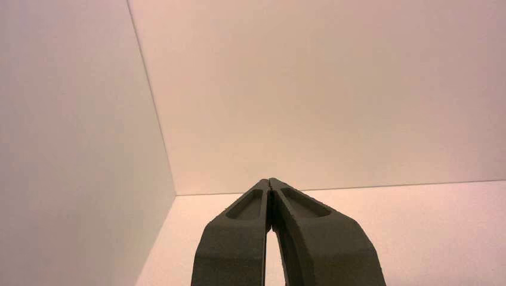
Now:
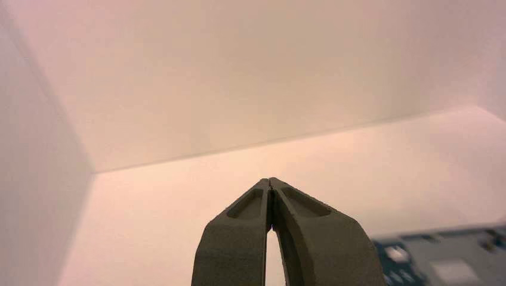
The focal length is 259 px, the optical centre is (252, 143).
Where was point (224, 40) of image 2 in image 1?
[305, 80]
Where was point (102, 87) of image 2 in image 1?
[195, 116]
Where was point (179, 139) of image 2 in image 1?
[253, 170]
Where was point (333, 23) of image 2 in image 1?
[417, 66]
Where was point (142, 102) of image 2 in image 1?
[225, 131]
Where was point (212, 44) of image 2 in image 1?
[294, 83]
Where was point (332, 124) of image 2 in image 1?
[412, 170]
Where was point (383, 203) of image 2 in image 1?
[484, 269]
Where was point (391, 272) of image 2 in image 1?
out of view
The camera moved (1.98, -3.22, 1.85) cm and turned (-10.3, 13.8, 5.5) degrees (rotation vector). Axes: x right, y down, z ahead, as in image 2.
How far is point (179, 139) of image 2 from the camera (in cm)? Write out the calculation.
In image 1: (253, 170)
Lens distortion: small
Without the rotation = (253, 170) rotated by (10.3, -13.8, -5.5) degrees = (190, 126)
Disparity in y = 126 − 139 = -13 px
Pixels from centre = 126 − 143 = -17 px
Depth = (focal length × move down − pixels from centre × move ahead) / disparity = (259 × (-3.22) − (-17) × 1.85) / (-13) = (-833.98 − (-31.45)) / (-13) = -802.53 / (-13) = 61.7 cm
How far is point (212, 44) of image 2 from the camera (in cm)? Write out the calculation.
In image 1: (294, 83)
Lens distortion: small
Without the rotation = (294, 83) rotated by (10.3, -13.8, -5.5) degrees = (223, 31)
Disparity in y = 31 − 44 = -13 px
Pixels from centre = 31 − 143 = -112 px
Depth = (focal length × move down − pixels from centre × move ahead) / disparity = (259 × (-3.22) − (-112) × 1.85) / (-13) = (-833.98 − (-207.2)) / (-13) = -626.78 / (-13) = 48.2 cm
